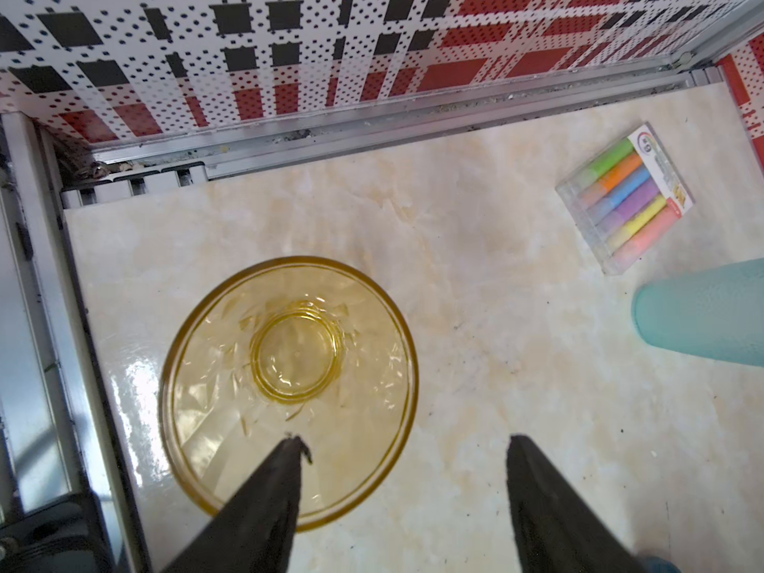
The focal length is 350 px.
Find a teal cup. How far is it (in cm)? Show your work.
Location: (751, 312)
Endpoints: (731, 362), (743, 262)
Span in the image = sqrt((743 - 731)**2 + (362 - 262)**2) = 101 px
Real span ~ 7.2 cm
Distance from the camera = focal length * real span / span in the image = 350 * 7.2 / 101 = 25.0 cm
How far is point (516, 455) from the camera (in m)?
0.088
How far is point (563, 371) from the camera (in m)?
0.314
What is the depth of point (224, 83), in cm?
25.5
